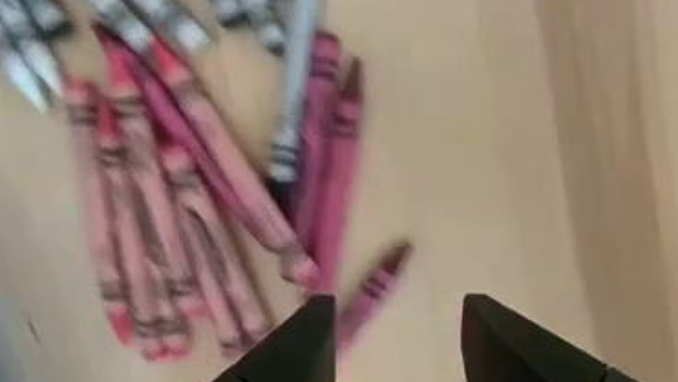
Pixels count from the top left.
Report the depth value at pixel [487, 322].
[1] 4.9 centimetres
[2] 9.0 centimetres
2
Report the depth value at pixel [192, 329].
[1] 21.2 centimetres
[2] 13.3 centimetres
1
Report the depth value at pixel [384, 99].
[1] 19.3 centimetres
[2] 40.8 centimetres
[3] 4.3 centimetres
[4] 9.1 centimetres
1
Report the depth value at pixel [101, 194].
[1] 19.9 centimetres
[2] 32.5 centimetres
1
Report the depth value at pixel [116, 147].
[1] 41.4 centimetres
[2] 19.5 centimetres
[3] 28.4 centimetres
2
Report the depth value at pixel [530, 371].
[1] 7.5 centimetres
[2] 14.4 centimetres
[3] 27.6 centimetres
1
